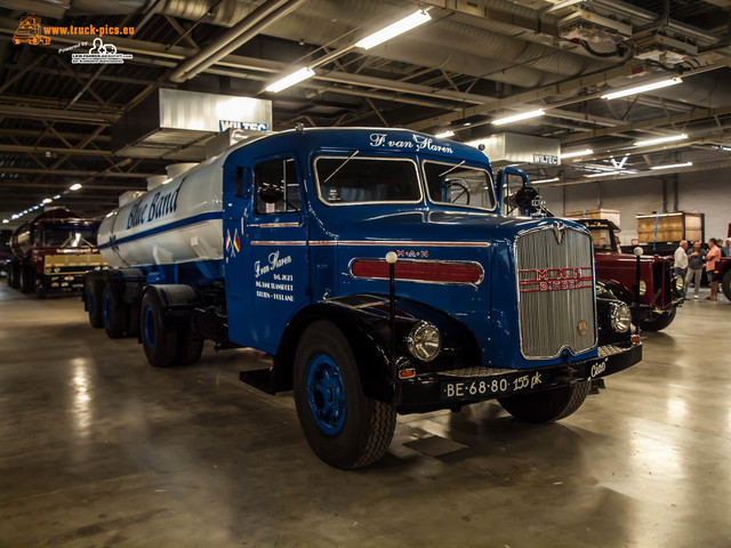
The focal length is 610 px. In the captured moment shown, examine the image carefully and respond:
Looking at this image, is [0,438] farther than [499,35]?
No

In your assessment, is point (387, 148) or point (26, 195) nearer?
point (387, 148)

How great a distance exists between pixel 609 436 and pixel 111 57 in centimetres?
951

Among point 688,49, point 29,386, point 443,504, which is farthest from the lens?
point 688,49

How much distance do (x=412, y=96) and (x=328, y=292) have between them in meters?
11.1

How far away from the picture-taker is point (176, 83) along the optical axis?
11.5m

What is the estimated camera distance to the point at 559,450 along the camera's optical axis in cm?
458

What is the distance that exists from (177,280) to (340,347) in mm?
5282

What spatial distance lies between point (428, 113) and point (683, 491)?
13395 mm

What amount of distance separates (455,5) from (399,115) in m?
8.97

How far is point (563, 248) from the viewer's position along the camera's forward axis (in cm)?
423

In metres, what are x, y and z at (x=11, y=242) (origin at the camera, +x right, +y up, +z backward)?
(-15.41, 1.37, -26.38)

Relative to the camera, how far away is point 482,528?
10.9ft

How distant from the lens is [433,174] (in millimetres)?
5215

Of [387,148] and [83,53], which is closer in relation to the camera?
[387,148]

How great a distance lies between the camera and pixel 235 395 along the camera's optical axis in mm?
6410

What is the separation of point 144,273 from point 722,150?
20.1 m

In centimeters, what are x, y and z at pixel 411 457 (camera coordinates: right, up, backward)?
(34, -135, -445)

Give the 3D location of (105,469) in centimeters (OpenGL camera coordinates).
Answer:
(-183, -138, -427)

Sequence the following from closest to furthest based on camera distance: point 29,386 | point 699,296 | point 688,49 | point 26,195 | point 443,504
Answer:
point 443,504 → point 29,386 → point 688,49 → point 699,296 → point 26,195

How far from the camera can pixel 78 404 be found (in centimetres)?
607

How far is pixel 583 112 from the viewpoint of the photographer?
52.6 ft

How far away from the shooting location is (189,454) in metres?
4.55
